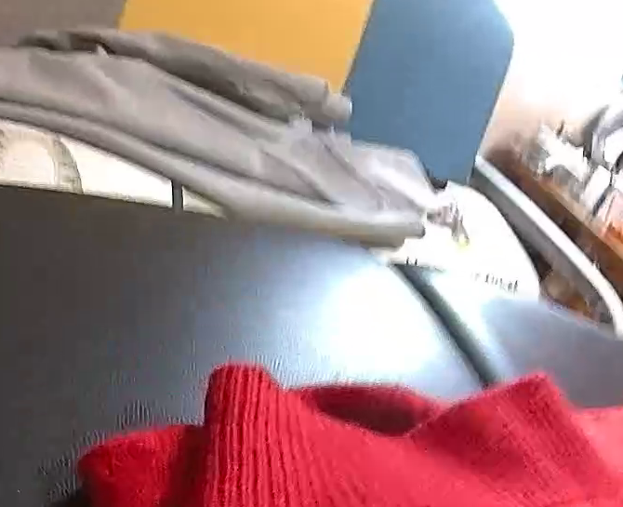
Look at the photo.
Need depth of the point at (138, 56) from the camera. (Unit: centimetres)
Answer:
71.8
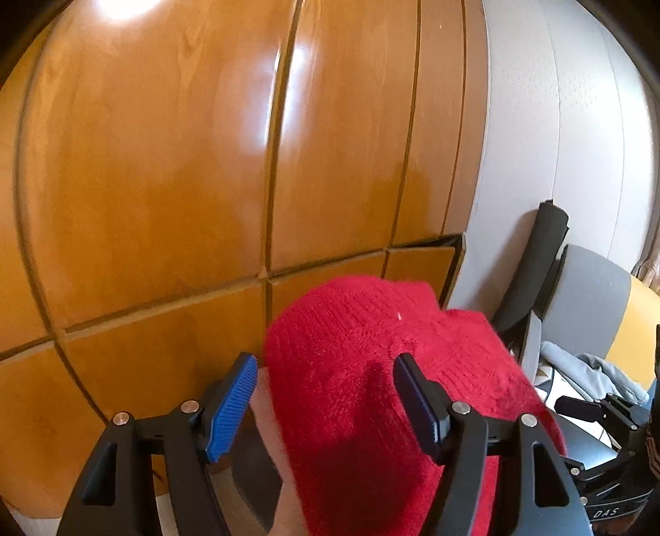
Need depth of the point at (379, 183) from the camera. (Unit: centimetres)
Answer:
55.0
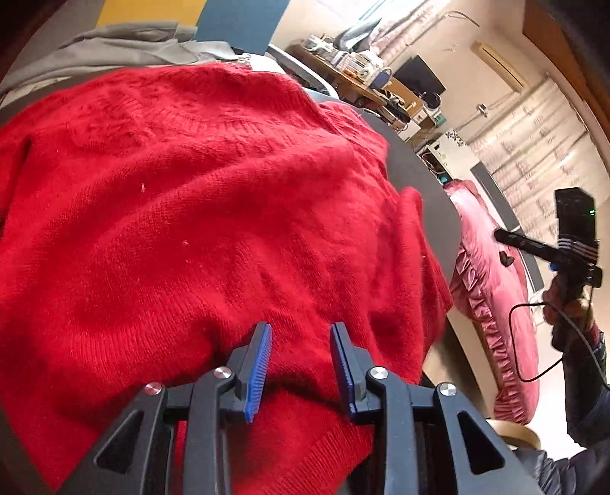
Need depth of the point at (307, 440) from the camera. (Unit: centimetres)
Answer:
10.4
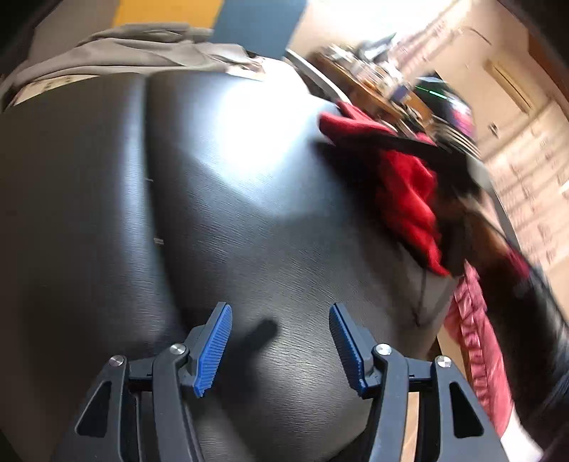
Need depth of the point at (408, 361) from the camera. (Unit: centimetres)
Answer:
7.2
